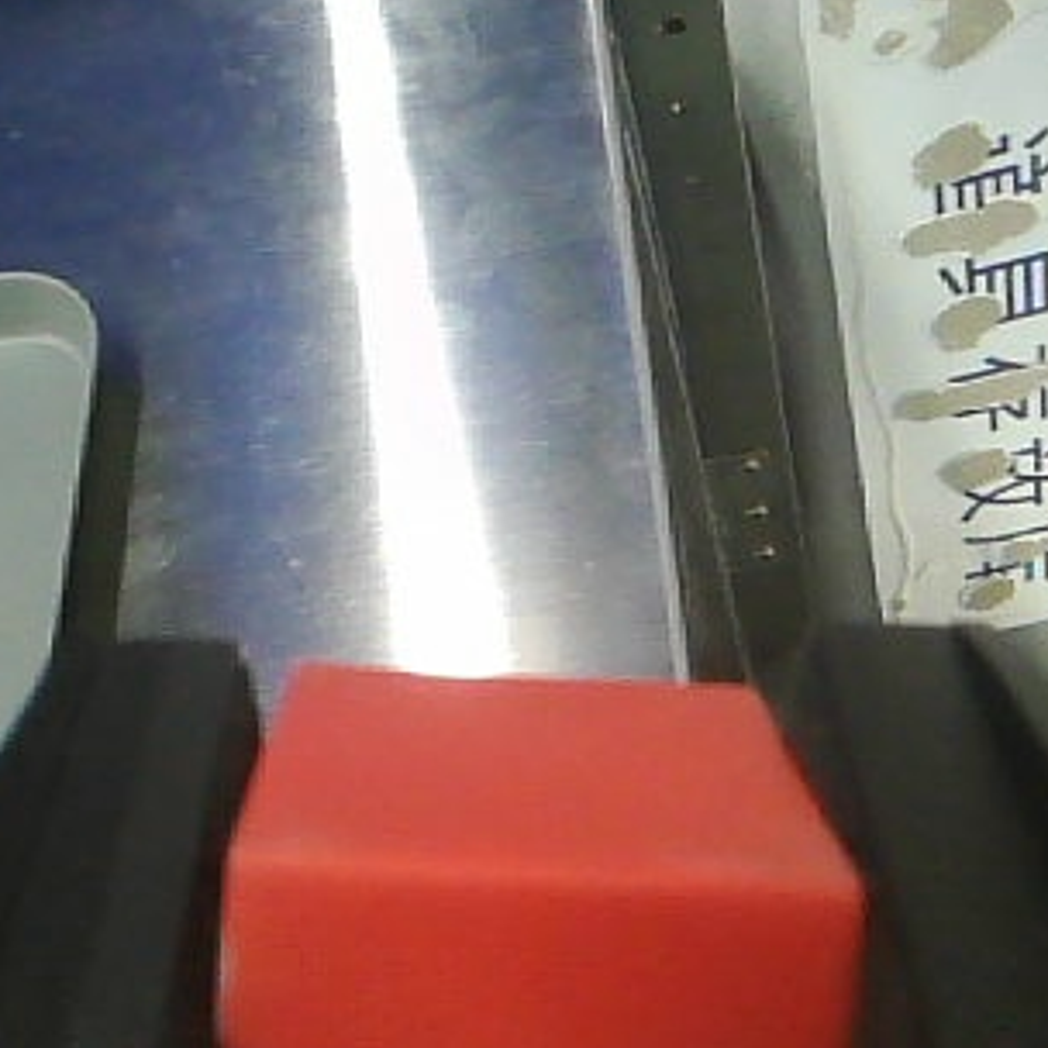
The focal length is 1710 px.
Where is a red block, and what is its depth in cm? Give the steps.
Pixel: (546, 918)
Endpoints: (229, 918), (860, 918)
Apparent span = 860 - 229 = 631 px
Actual span ≈ 3.2 cm
Distance = focal length * actual span / apparent span = 1710 * 3.2 / 631 = 8.7 cm
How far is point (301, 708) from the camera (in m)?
0.103
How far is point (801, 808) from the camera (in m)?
0.095
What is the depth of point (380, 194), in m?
0.469
